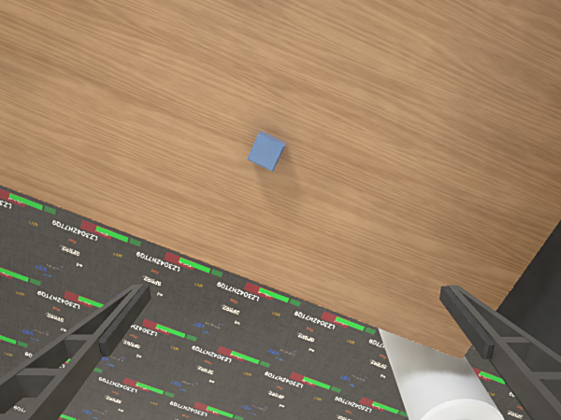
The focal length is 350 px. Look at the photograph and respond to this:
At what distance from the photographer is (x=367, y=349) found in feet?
4.341

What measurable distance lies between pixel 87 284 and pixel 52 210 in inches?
11.59

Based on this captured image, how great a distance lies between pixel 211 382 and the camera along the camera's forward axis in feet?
4.631

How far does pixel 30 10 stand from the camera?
0.875ft

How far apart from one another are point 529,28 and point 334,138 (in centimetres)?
16.2

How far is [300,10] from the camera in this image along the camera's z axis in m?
0.256

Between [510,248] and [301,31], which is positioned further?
[510,248]

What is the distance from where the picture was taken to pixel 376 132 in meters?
0.281

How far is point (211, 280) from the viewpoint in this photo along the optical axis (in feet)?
4.147

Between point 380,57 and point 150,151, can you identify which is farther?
point 150,151

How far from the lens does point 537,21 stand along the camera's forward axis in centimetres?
25.0

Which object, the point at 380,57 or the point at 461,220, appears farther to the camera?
the point at 461,220

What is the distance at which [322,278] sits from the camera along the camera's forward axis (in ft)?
1.068

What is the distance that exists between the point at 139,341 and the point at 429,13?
1.449 m

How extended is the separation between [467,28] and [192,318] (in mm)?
1287

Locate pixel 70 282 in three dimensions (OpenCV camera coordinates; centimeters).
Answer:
(-77.2, 26.7, 129.7)

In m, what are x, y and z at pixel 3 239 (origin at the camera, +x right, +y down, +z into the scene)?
(-0.985, 0.104, 1.256)

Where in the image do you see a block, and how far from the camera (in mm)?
(266, 150), 268 mm
